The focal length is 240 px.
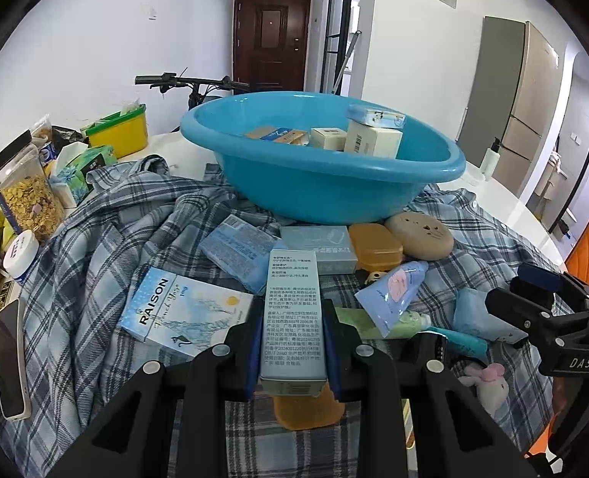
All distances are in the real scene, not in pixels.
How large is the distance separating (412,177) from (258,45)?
422.1 cm

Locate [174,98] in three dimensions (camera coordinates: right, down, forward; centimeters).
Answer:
(-81.2, -96.8, 124.5)

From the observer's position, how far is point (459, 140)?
4.907 ft

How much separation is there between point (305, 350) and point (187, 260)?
14.2 cm

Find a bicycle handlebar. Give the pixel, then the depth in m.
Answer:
(189,81), 0.659 m

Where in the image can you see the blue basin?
(331, 178)

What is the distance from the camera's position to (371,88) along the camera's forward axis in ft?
4.231

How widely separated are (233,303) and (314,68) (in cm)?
371.9

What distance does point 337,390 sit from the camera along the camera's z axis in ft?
0.211

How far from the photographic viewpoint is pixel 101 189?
0.236 m

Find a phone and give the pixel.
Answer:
(10,354)

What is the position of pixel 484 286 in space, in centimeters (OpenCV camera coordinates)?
(20.6, 5.0, 19.0)

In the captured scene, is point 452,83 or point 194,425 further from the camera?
point 452,83

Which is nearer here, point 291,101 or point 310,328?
point 310,328

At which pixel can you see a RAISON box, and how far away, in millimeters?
(182, 312), 140 millimeters

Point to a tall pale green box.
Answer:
(293, 312)

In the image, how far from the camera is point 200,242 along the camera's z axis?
0.205m

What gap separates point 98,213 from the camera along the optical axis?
0.185m

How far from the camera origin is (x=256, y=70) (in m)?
3.200

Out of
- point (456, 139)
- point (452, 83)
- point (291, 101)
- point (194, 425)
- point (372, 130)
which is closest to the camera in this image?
point (194, 425)

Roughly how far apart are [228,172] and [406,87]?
168.1 cm

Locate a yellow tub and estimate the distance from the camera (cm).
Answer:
(119, 130), 33.1 cm

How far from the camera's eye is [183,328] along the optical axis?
13.2 cm
